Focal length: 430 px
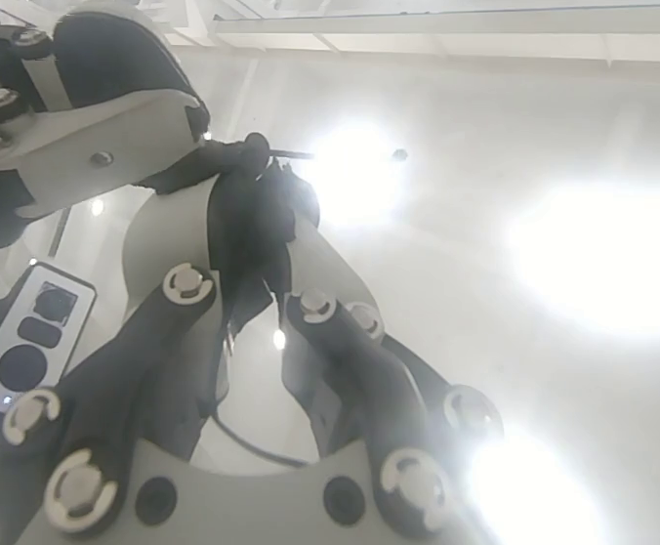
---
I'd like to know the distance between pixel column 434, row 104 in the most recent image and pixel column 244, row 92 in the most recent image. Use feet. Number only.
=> 7.8
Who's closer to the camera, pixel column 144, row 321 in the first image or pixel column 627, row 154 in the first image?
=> pixel column 144, row 321 in the first image
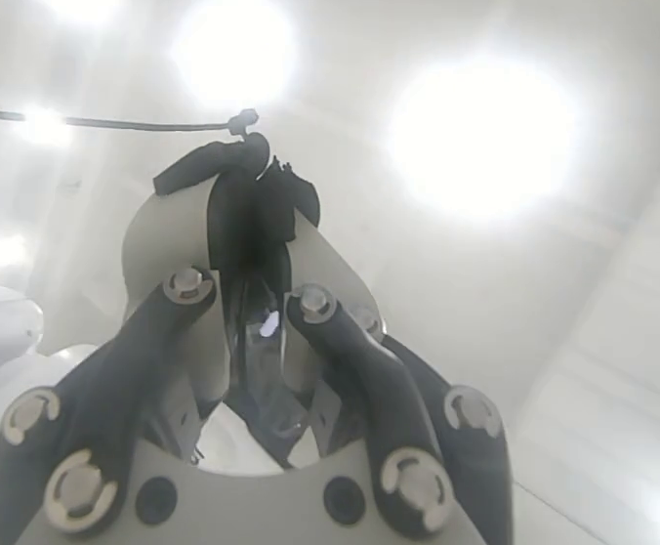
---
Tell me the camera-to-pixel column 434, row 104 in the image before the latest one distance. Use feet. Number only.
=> 14.8
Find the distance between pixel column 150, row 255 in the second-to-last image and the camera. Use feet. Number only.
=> 0.3
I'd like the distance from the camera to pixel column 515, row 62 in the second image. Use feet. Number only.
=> 13.2
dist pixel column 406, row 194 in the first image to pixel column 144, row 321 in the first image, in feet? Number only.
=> 15.5
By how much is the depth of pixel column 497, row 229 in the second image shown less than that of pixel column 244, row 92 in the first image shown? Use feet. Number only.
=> 2.7
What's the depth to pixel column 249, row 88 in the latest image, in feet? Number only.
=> 13.8
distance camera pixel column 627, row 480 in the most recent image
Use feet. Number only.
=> 13.8
